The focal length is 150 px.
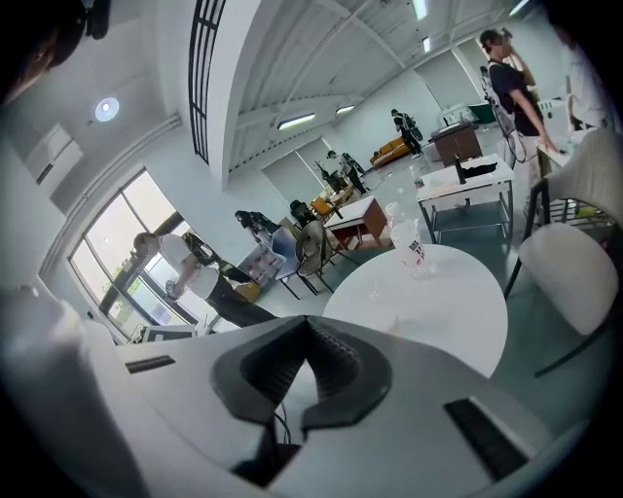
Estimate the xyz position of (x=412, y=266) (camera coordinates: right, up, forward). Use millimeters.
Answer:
(257, -55, 320)

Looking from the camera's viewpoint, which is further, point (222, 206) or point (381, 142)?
point (381, 142)

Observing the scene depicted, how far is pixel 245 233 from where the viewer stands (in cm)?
363.3

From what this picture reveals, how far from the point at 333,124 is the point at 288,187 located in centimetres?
343.6

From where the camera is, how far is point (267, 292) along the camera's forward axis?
2.859 meters

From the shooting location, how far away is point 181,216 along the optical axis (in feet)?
9.957

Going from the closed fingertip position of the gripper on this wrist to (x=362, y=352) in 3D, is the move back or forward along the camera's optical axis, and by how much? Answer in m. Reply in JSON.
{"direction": "back", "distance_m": 0.043}

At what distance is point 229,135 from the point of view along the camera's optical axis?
1.768 metres

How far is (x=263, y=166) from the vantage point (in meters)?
3.934

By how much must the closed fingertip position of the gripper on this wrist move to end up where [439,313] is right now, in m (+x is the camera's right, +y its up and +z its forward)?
(0.299, -0.103, 0.139)

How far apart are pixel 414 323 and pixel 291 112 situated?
158.04 inches

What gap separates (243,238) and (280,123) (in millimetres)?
2812

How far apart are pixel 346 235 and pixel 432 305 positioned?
170.0cm

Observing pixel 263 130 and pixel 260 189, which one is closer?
pixel 263 130

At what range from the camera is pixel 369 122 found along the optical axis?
4350 mm

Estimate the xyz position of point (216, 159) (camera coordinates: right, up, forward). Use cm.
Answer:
(-178.0, 164.4, 232.5)

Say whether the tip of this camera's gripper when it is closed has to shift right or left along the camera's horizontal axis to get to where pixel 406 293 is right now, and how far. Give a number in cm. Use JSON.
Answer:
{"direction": "right", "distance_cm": 27.2}

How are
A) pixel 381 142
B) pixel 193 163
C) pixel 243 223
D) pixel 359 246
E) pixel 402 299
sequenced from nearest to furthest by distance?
pixel 402 299, pixel 359 246, pixel 243 223, pixel 193 163, pixel 381 142

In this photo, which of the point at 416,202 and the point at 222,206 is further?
the point at 222,206

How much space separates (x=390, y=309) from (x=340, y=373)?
1.164 ft

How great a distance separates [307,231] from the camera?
5.432ft

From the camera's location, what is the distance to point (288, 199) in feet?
14.307

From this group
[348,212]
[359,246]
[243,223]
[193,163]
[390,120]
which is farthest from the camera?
[390,120]

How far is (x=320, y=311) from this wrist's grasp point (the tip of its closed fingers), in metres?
1.600

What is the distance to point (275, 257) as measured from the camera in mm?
3405

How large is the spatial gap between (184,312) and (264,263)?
265.4 cm

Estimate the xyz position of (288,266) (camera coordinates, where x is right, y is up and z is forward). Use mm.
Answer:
(-256, -277, 1824)
